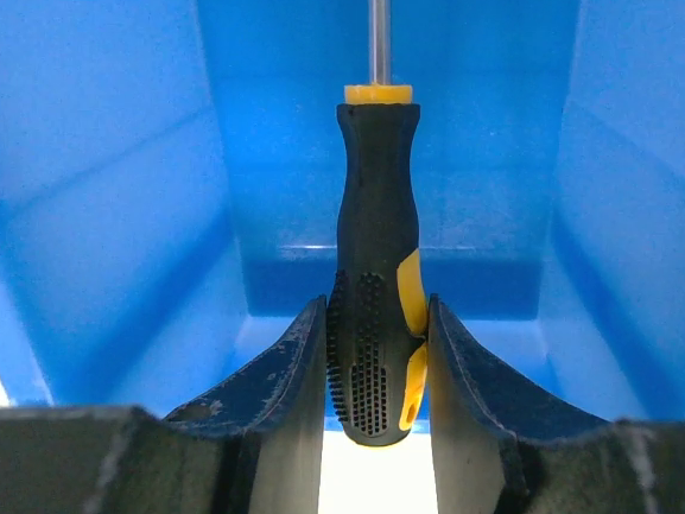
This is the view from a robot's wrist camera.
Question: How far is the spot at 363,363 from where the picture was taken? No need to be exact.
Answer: about 0.10 meters

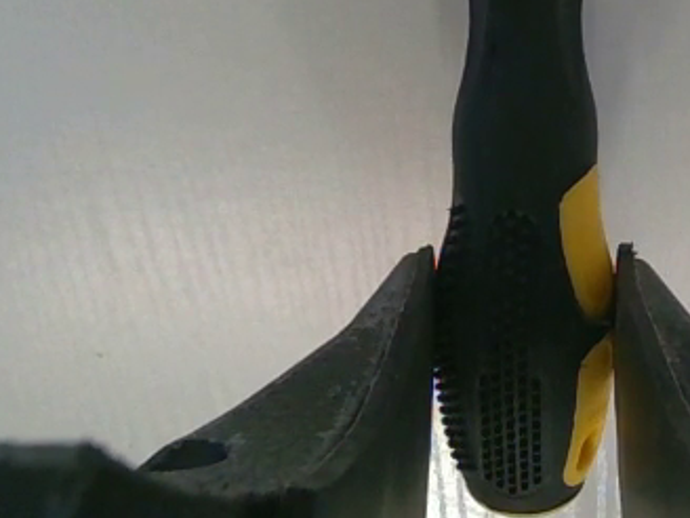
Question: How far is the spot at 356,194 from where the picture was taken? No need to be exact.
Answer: about 0.18 meters

